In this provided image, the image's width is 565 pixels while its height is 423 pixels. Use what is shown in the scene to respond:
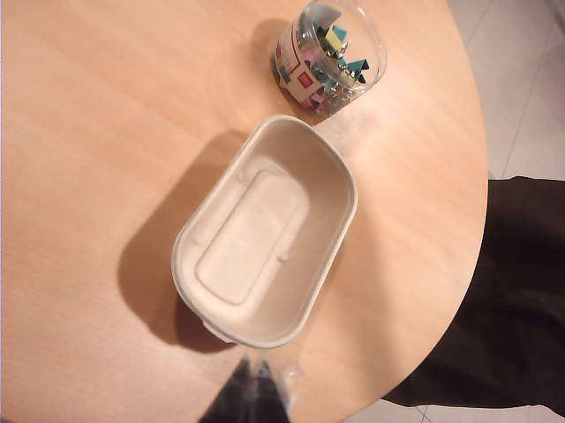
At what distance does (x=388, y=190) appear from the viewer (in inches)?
18.07

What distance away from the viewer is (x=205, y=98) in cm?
35.1

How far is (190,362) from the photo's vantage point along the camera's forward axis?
0.293 metres

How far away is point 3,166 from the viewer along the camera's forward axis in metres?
0.257

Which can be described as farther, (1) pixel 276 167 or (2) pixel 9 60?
(1) pixel 276 167

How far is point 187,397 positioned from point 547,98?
2.833 meters

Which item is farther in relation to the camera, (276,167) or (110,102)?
(276,167)

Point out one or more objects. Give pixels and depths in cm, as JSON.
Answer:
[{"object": "rectangular paper box", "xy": [266, 229], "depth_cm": 35.0}, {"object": "table", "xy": [89, 132], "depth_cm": 29.1}]

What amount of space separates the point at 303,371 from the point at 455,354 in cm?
35.2

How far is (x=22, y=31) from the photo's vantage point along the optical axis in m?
0.281

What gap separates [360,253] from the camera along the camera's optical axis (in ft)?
1.350

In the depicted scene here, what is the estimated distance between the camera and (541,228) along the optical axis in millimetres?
590

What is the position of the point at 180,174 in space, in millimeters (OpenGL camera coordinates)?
(-88, 30, -322)

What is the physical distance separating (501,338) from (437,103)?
33.9 cm

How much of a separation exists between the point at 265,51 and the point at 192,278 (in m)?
0.240

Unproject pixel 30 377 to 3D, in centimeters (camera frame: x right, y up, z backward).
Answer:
(-15.5, -9.9, -24.0)

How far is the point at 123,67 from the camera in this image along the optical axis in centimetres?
31.6

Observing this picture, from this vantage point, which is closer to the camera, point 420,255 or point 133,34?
point 133,34
